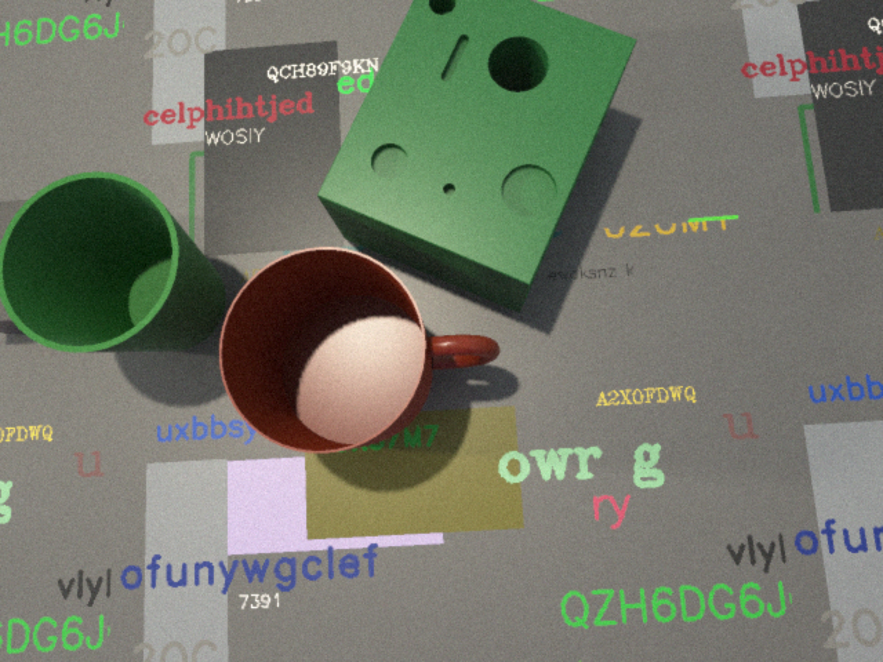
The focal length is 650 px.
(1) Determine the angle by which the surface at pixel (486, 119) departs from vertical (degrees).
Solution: 90
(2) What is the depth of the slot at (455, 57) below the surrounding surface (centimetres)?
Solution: 0.5
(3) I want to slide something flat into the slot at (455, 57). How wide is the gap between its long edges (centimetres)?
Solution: 0.5
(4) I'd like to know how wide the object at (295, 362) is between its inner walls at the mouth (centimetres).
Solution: 9.2
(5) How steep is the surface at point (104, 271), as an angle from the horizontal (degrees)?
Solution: 82
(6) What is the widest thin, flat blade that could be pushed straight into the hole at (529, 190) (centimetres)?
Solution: 2.8
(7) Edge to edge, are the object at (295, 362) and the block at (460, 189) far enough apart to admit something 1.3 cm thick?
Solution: yes
